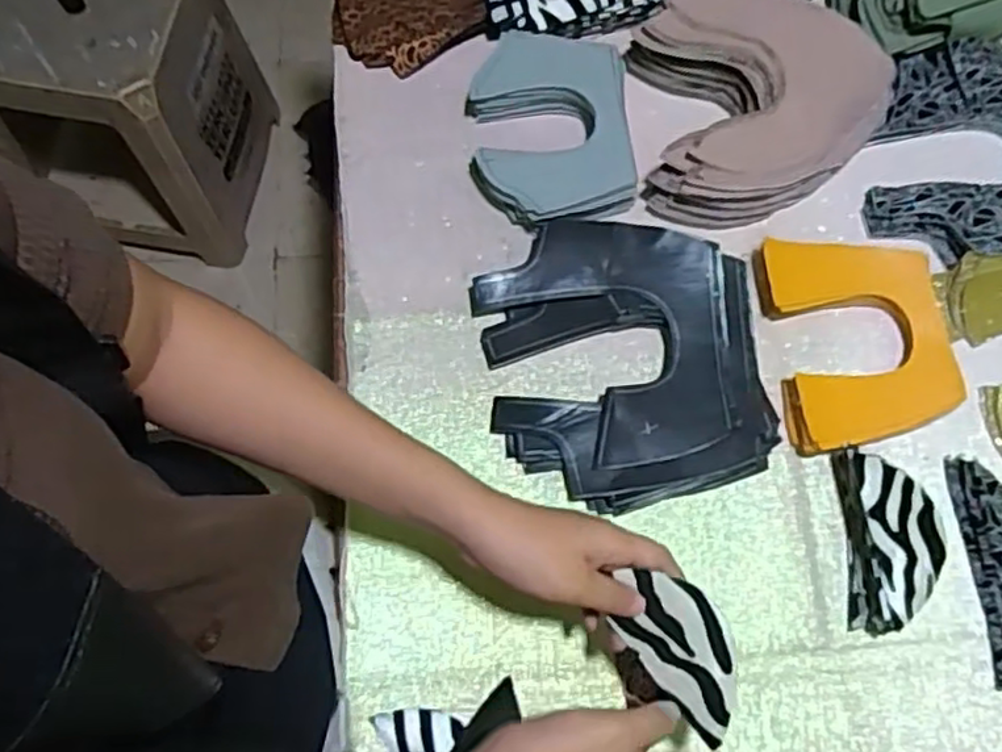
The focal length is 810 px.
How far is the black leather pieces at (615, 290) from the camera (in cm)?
58.5
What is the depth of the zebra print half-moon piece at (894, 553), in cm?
54.7
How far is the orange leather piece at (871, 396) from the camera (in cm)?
59.1
